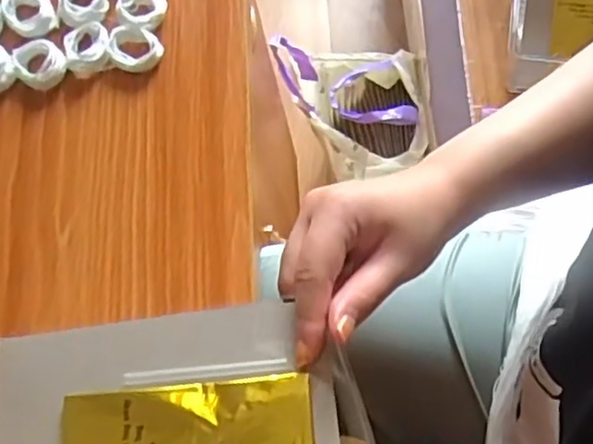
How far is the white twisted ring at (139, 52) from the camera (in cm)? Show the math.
Edge pixels: (107, 50), (164, 49)
True size ≈ 3.3 cm
Apparent size = √((164 - 107)² + (50 - 49)²) = 57 px
Focal length ≈ 670 px
Distance = focal length × true size / apparent size = 670 × 3.3 / 57 = 38.8 cm
